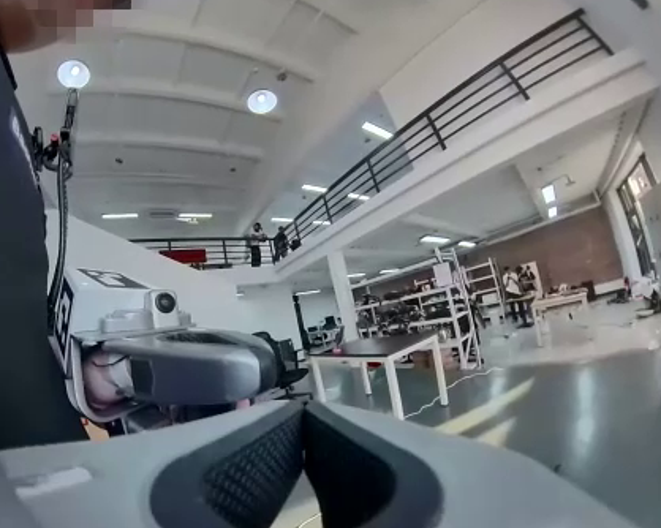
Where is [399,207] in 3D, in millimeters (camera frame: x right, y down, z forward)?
(1046, -854, 3601)

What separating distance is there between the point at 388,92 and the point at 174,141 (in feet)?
16.347

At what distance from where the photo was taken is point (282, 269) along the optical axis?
631.6 cm

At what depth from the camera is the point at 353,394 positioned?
122.05 inches

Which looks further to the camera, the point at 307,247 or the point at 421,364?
the point at 307,247

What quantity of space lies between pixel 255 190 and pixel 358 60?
4.590 meters

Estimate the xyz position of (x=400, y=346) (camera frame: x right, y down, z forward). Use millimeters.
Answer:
(625, 719, 2015)

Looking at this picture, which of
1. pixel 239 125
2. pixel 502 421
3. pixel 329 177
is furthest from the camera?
pixel 329 177

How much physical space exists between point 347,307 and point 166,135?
5.891 meters

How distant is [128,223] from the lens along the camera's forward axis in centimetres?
671.5

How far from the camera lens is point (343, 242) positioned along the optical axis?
4.546m

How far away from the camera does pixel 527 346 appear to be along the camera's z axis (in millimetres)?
3369

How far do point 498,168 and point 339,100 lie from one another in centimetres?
325.7

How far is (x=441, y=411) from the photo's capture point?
6.489 feet

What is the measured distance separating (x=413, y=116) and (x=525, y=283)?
192.46 inches

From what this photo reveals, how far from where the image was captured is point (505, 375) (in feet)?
7.692

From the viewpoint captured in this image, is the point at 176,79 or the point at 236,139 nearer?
the point at 176,79

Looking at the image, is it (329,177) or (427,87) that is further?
(329,177)

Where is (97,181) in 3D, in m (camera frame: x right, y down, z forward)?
(-6.391, -2.466, 4.826)

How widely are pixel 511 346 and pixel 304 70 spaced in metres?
6.720

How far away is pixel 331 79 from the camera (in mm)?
4358

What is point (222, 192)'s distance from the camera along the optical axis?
720.8 centimetres

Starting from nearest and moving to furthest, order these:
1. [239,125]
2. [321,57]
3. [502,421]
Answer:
[502,421], [321,57], [239,125]
